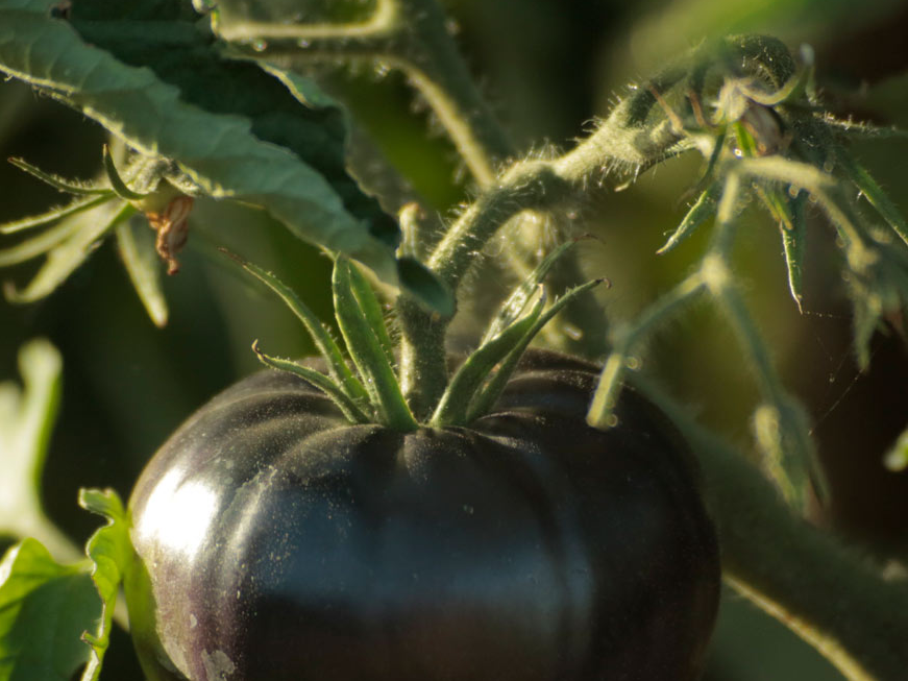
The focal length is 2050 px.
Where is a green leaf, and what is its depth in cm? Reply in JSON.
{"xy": [10, 664], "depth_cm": 27.2}
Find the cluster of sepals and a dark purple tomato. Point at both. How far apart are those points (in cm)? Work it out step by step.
Cluster of sepals: pixel (377, 354), depth ≈ 24.0 cm
Dark purple tomato: pixel (423, 602), depth ≈ 22.6 cm
Offset in the image plane ≈ 2.9 cm
Depth offset = 24.0 − 22.6 = 1.4 cm
Distance = √(offset in the image plane² + depth offset²) = √(2.9² + 1.4²) = 3.2 cm
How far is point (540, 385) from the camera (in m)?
0.251
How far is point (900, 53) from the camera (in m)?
0.407
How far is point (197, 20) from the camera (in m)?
0.228
